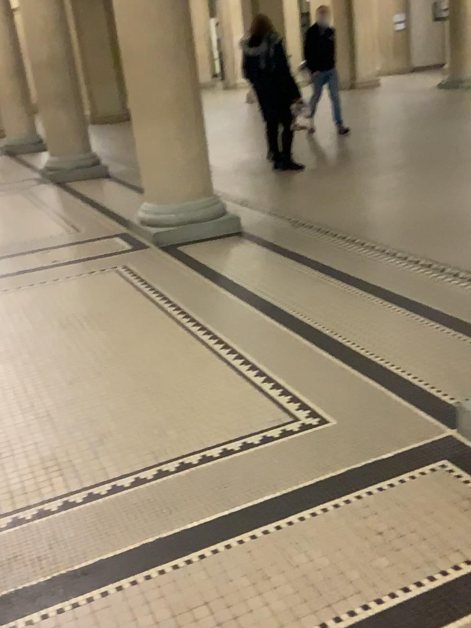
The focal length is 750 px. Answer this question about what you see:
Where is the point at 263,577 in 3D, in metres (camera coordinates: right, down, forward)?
(0.07, 0.71, 2.00)

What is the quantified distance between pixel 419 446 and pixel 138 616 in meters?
1.12

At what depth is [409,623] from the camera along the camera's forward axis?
5.84ft

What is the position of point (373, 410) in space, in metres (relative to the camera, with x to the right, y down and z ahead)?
(0.52, 0.37, 2.83)

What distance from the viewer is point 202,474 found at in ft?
8.40

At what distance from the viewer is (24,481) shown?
2.65 meters

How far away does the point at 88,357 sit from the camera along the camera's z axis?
3.72 m

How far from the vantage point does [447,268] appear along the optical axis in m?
4.37

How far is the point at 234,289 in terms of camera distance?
443cm

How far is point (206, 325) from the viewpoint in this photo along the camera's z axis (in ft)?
12.9

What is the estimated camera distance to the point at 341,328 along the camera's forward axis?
366cm

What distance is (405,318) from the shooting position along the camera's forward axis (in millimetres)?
3703

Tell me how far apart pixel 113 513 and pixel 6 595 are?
0.42 meters

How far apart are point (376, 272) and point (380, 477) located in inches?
88.7

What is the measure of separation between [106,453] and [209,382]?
25.5 inches

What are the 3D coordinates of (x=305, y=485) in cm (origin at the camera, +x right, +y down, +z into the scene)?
(23, 55, 241)
